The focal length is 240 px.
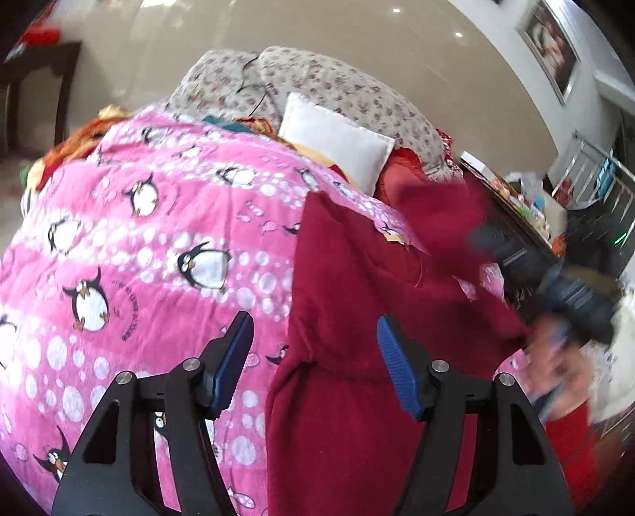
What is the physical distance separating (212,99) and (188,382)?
0.864 m

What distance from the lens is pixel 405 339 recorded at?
0.091m

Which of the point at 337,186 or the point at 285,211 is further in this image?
the point at 337,186

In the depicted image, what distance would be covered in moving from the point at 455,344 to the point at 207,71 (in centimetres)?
98.3

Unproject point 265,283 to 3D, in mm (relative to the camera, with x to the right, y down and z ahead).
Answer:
(-47, 23, 233)

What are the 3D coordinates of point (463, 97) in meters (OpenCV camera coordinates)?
(0.851, -0.929, 0.971)

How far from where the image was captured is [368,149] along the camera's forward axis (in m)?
0.748

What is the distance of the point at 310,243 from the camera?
25.0 centimetres

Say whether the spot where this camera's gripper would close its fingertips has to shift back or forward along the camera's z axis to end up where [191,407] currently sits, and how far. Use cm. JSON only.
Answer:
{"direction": "back", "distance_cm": 7.6}

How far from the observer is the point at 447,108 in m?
1.024

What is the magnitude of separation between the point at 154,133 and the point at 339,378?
452mm

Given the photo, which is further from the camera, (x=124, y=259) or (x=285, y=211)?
(x=285, y=211)

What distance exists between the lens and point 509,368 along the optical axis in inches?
14.88

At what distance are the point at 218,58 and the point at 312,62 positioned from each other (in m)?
0.334

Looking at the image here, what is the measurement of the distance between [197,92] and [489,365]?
3.433 ft

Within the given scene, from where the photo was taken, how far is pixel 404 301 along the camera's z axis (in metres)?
0.296

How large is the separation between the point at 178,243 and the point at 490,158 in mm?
1856

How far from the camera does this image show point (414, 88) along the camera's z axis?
93.8 centimetres

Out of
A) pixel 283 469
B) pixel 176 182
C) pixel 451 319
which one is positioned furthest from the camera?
pixel 451 319

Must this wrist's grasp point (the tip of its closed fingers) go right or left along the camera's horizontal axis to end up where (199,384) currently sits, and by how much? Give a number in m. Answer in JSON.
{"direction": "left", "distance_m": 0.038}

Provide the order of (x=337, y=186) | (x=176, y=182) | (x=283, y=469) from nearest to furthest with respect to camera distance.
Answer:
(x=283, y=469) < (x=176, y=182) < (x=337, y=186)

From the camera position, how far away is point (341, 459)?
0.153 m

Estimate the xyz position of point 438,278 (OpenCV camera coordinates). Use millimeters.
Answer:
(200, 29, 357)

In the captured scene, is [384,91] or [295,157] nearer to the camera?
[295,157]

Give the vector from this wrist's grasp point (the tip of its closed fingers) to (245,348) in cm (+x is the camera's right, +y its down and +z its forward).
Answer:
(-3.0, 0.4, -3.2)

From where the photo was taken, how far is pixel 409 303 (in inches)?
11.77

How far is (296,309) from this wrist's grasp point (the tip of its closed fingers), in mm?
95
